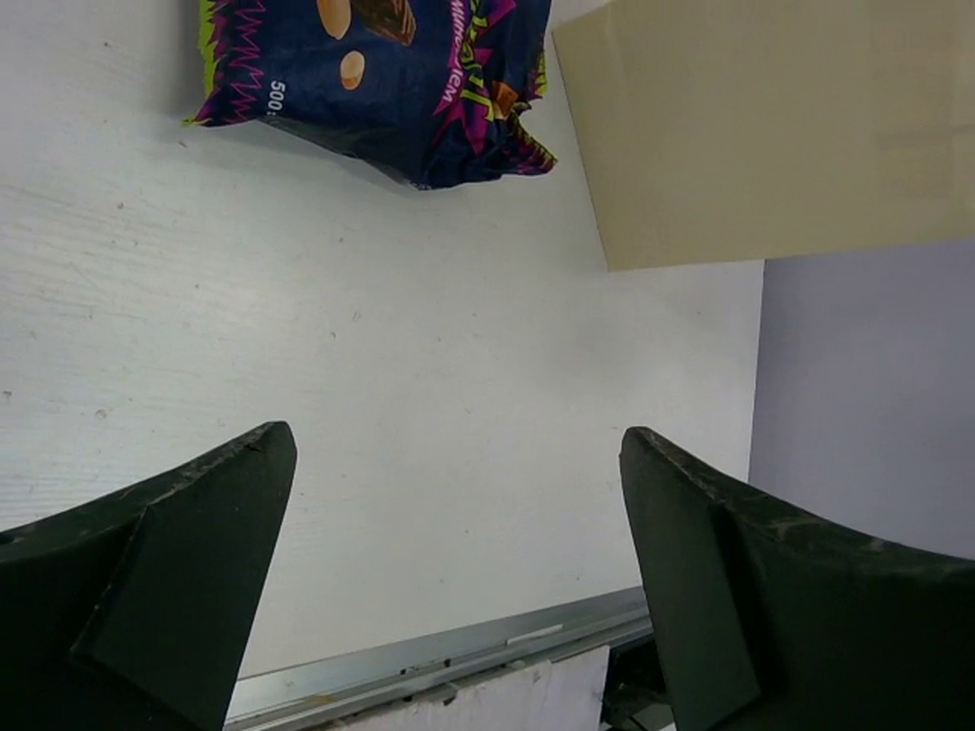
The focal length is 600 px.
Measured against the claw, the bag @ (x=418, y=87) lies left.
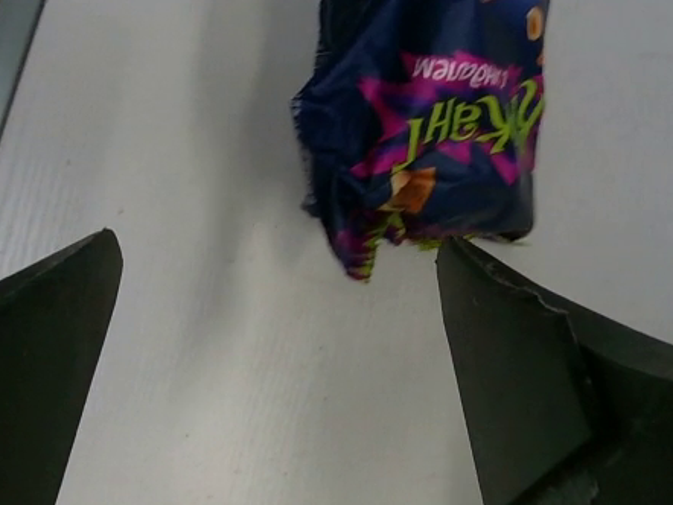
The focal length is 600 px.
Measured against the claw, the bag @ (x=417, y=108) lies right.
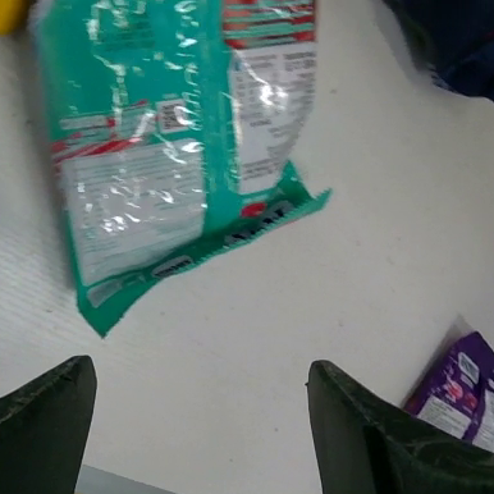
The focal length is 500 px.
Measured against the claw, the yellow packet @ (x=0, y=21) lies left.
